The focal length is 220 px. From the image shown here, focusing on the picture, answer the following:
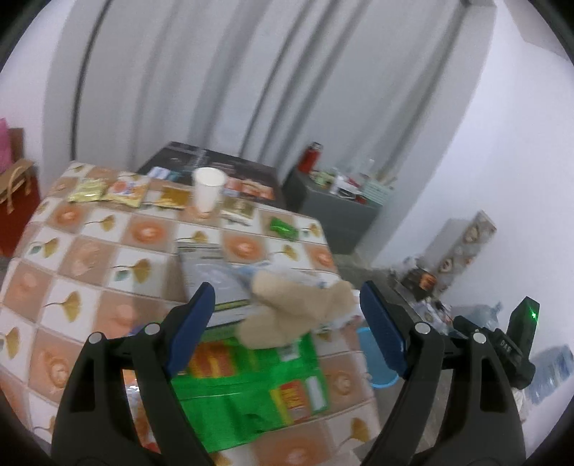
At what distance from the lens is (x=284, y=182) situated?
4.232 ft

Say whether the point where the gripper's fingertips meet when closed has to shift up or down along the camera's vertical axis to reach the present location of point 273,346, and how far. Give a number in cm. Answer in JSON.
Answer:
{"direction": "down", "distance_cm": 10.4}

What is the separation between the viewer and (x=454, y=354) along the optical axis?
0.200ft

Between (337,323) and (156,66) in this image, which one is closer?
(337,323)

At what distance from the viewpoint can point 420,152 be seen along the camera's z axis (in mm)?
1182

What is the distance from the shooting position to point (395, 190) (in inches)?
53.14

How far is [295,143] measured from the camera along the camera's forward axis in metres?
1.130

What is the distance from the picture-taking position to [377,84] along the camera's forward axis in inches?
40.86

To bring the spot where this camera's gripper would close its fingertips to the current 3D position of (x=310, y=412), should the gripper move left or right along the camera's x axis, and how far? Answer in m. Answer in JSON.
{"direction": "right", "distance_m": 0.028}

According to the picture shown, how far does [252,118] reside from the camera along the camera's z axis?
94.3cm

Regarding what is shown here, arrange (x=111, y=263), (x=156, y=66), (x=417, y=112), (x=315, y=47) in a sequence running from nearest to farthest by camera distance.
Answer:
(x=111, y=263) < (x=156, y=66) < (x=315, y=47) < (x=417, y=112)

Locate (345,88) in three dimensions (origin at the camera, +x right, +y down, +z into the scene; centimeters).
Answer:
(32.1, -79.0, 102.8)

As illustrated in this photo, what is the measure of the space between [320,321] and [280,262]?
0.642ft

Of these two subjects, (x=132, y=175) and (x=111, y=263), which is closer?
(x=111, y=263)

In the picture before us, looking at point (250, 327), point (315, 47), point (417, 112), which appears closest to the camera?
point (250, 327)

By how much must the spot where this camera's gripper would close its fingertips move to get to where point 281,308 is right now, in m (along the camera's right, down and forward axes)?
(-0.008, 0.065, 0.134)

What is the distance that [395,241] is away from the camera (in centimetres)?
138.6

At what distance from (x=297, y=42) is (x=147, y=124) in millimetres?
804

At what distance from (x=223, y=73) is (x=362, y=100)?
80.5 centimetres

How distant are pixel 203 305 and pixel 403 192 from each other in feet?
4.782

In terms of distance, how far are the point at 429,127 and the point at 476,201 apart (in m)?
0.717

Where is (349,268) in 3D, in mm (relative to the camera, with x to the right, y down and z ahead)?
(395, 255, 1378)

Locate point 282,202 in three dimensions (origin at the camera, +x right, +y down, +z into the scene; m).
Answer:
(-0.019, -0.094, 0.785)

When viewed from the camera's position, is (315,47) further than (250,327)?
Yes

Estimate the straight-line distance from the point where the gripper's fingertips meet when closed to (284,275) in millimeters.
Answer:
194

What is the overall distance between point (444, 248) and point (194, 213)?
5.812ft

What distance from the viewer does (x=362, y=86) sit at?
1036 millimetres
